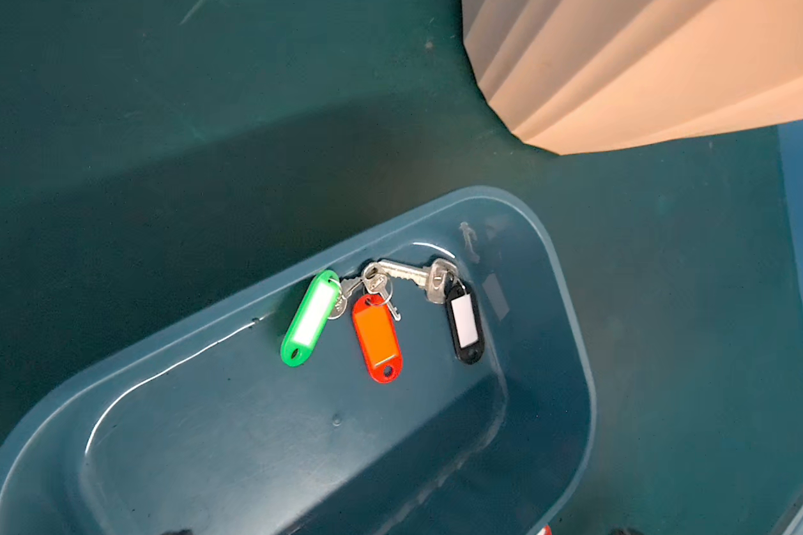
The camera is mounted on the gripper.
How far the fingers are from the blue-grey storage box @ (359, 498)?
15.6 cm.
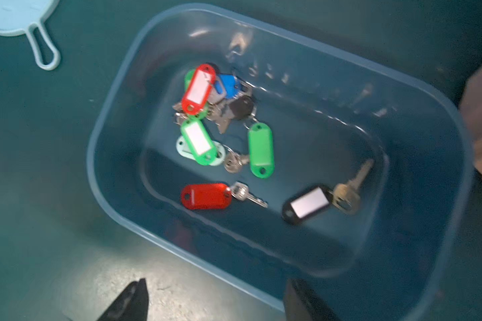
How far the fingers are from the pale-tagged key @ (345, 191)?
16.7 cm.
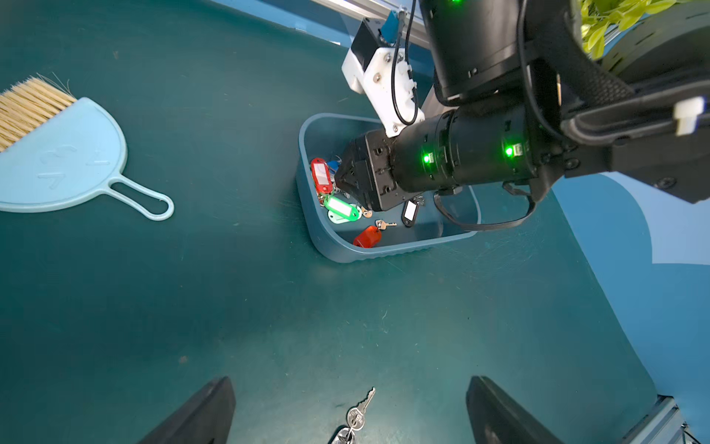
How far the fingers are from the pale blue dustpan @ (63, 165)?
29.2 cm.
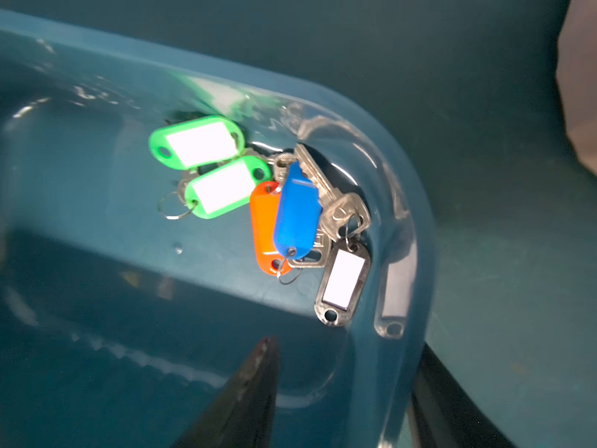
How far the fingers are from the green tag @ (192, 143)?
11.6 cm.
